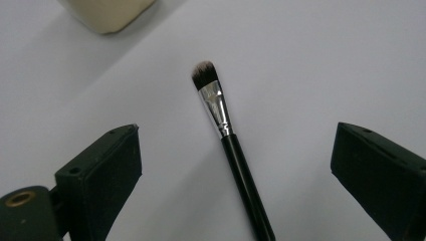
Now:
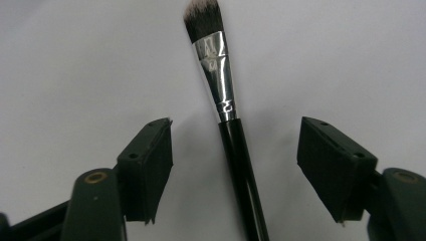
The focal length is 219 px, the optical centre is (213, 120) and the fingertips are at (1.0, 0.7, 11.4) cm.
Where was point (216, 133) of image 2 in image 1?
[219, 147]
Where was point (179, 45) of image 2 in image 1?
[189, 93]
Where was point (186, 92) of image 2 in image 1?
[195, 122]
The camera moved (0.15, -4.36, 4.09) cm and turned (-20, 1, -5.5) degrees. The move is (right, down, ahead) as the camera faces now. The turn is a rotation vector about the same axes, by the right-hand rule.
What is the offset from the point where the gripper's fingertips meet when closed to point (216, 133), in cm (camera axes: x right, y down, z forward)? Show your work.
Same point in image 1: (219, 147)
Lens distortion: small
With the camera's turn undone = (219, 147) rotated by (20, -1, 5.5) degrees = (216, 70)
Parallax in y = 70 − 133 = -63 px
Pixels from centre = 70 − 120 = -50 px
Depth = (focal length × move down − pixels from centre × move ahead) / parallax = (219 × (-4.36) − (-50) × 4.09) / (-63) = (-954.84 − (-204.5)) / (-63) = -750.34 / (-63) = 11.9 cm
Right of the camera = (x − centre x) × depth / focal length = (216 − 213) × 11.9 / 219 = 0.2 cm
Down from the camera = (y − centre y) × depth / focal length = (133 − 120) × 11.9 / 219 = 0.7 cm
Offset = (right, down, depth) − fingertips = (0.2, 0.7, 11.9) − (1.0, 0.7, 11.4) = (-0.8, 0.0, 0.5) cm
Would closing now pinch that exact spot? maybe
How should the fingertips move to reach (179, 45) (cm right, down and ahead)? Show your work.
Same point in image 1: (189, 93)
Lens distortion: small
With the camera's turn undone = (189, 93) rotated by (20, -1, 5.5) degrees = (189, 5)
Parallax in y = 5 − 45 = -40 px
Pixels from centre = 5 − 120 = -115 px
Depth = (focal length × move down − pixels from centre × move ahead) / parallax = (219 × (-4.36) − (-115) × 4.09) / (-40) = (-954.84 − (-470.35)) / (-40) = -484.49 / (-40) = 12.1 cm
Right of the camera = (x − centre x) × depth / focal length = (179 − 213) × 12.1 / 219 = -1.9 cm
Down from the camera = (y − centre y) × depth / focal length = (45 − 120) × 12.1 / 219 = -4.1 cm
Offset = (right, down, depth) − fingertips = (-1.9, -4.1, 12.1) − (1.0, 0.7, 11.4) = (-2.9, -4.8, 0.7) cm
Would closing now pinch that exact spot? no
